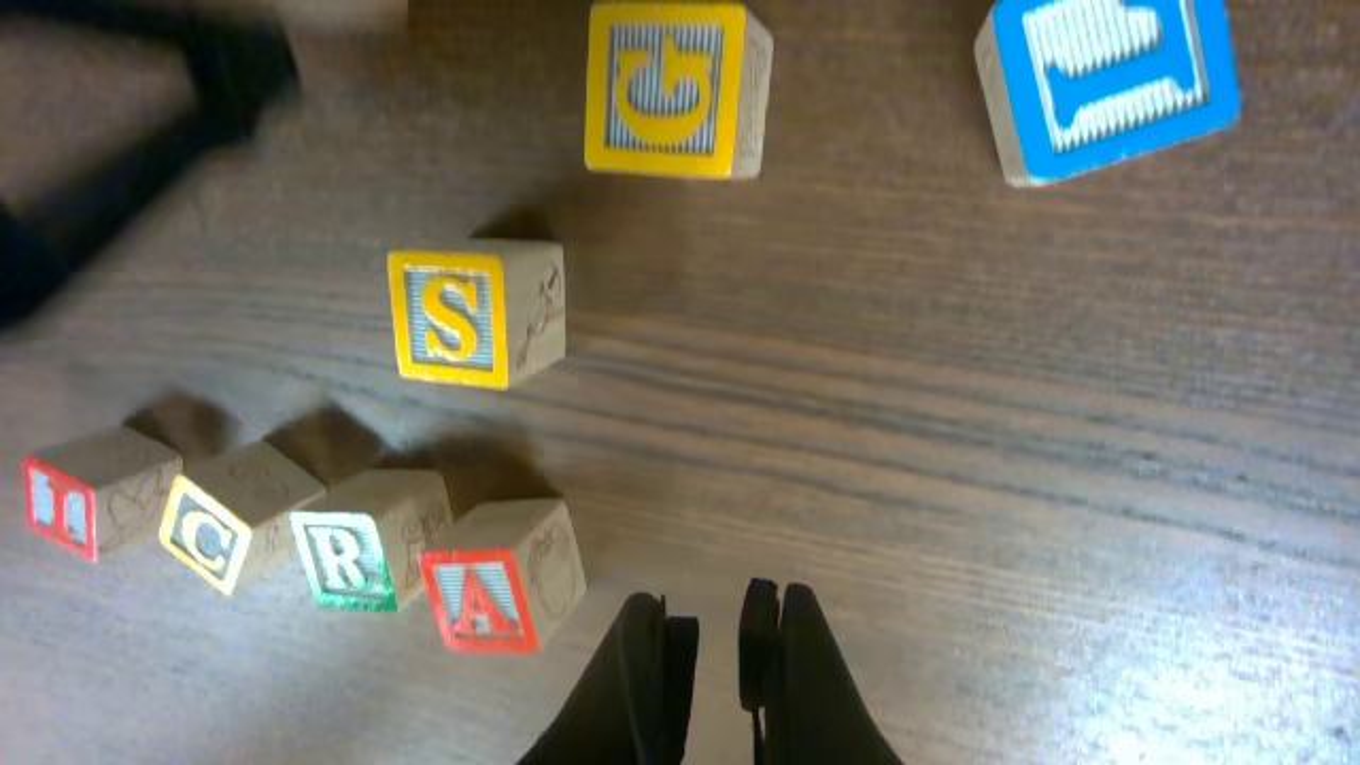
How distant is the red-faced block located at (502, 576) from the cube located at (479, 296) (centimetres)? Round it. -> 7 centimetres
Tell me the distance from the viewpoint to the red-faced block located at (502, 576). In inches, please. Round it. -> 7 inches
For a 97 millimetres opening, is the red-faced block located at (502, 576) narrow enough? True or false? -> True
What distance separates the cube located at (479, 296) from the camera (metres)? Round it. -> 0.15 metres
